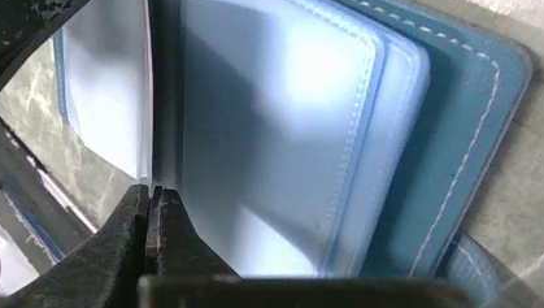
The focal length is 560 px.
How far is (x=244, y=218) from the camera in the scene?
158mm

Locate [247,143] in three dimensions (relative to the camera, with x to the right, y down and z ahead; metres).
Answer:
(-0.007, -0.003, 0.145)

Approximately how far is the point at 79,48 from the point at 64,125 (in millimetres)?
72

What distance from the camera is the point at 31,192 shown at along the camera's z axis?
13.30 inches

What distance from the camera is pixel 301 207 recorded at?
0.455 ft

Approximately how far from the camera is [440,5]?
103 mm

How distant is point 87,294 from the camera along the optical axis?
7.4 cm

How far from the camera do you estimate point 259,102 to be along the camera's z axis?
13.7 centimetres

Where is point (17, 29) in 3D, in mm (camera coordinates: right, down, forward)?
(-75, -37, 155)

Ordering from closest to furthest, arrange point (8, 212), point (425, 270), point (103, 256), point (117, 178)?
point (103, 256) < point (425, 270) < point (117, 178) < point (8, 212)

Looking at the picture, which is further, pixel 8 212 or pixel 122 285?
pixel 8 212

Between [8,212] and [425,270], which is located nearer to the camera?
[425,270]

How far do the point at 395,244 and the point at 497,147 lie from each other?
3.2 cm

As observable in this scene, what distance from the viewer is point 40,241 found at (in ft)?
1.127

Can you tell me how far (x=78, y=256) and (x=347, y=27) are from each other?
65 millimetres

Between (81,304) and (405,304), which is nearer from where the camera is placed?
(405,304)

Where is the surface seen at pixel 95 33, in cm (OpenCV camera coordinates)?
(-5.9, -4.1, 18.1)

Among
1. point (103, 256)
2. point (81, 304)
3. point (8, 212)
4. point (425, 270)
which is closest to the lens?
point (81, 304)

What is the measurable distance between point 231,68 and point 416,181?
5.2cm

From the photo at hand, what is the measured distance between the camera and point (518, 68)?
9.6 cm

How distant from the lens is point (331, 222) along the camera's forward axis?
0.133 metres

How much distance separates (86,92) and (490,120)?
0.146 m

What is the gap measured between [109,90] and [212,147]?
0.054 metres
